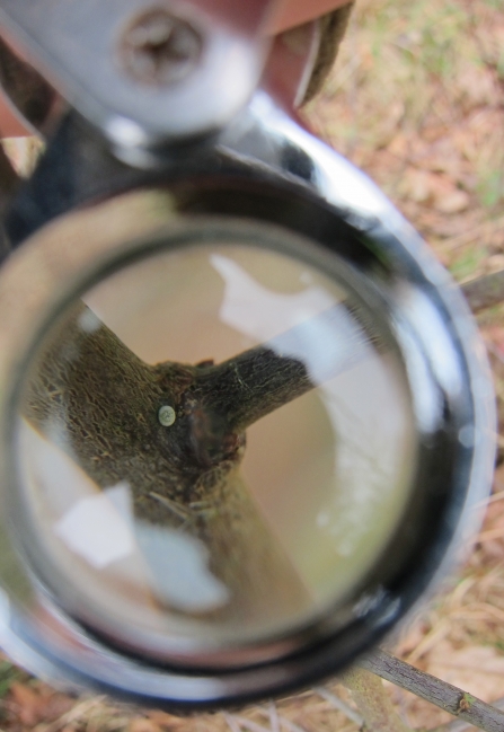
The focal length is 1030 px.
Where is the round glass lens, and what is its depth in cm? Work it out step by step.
Location: (212, 447)
Endpoints: (97, 629), (334, 257)
Size in pixels = √((334 - 97)² + (629 - 257)²) = 441 px
Real size ≈ 2.1 cm
Distance from the camera = focal length × real size / size in pixels = 1030 × 2.1 / 441 = 4.9 cm
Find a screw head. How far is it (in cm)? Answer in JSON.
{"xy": [159, 49], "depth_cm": 4.7}
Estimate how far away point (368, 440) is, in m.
0.051
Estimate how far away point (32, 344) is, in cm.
4.7
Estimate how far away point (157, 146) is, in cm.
4.6
